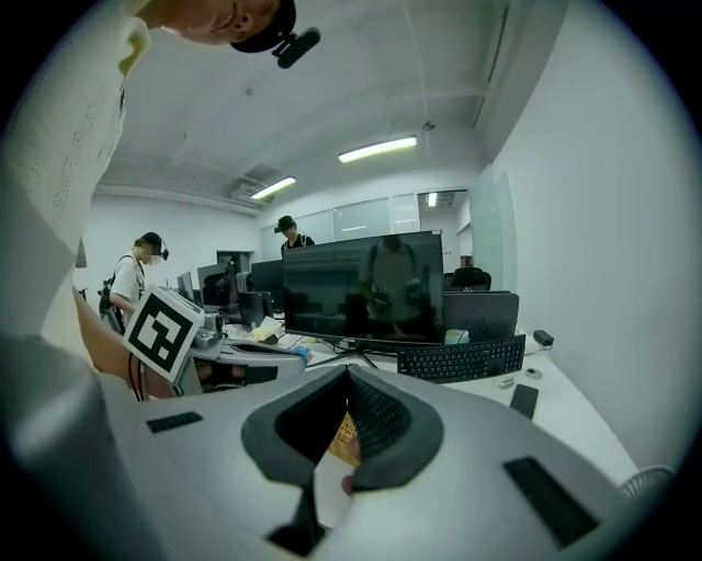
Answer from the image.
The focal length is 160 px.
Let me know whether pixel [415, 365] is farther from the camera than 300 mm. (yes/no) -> Yes
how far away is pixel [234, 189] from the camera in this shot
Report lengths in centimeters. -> Approx. 345.0 cm
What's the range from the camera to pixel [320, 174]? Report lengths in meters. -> Approx. 3.237 m
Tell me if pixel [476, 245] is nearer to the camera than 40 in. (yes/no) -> No
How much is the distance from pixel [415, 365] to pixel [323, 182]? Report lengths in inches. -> Approx. 149.2 in
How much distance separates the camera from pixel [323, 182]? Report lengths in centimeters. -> Approx. 324.9 cm
